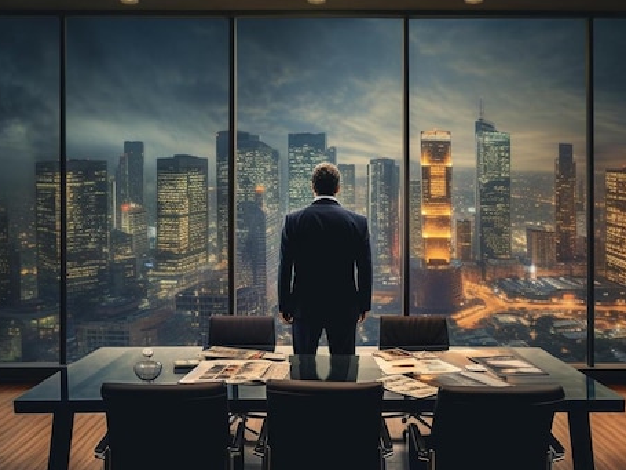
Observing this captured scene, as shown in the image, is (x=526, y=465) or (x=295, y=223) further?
(x=295, y=223)

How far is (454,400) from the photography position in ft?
7.21

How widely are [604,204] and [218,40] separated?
11.7 feet

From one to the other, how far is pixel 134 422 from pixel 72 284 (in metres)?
3.59

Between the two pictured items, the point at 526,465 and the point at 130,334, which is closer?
the point at 526,465

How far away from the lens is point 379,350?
134 inches

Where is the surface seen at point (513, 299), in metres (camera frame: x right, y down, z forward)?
(1.70, 0.55, 5.44)

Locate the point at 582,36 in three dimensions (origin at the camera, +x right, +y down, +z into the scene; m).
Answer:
(2.29, -1.68, 5.48)

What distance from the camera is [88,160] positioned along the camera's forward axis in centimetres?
553

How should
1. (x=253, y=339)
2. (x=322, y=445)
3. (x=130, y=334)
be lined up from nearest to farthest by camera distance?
(x=322, y=445) → (x=253, y=339) → (x=130, y=334)

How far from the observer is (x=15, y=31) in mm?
5578

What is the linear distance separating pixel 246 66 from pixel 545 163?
2.65m

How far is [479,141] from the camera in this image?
5.44m

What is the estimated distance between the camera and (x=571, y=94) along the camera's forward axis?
5.48m

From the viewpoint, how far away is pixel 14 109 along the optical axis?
5607 mm

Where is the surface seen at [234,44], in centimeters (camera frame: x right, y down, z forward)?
(-66, -160, 548)

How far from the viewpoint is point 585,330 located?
549 cm

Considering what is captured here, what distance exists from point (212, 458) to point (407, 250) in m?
3.39

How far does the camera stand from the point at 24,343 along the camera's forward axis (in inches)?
219

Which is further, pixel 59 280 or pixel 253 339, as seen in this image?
pixel 59 280

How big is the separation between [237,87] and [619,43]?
328cm

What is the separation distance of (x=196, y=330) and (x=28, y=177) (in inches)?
77.3

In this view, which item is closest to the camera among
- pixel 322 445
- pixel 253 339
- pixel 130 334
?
pixel 322 445
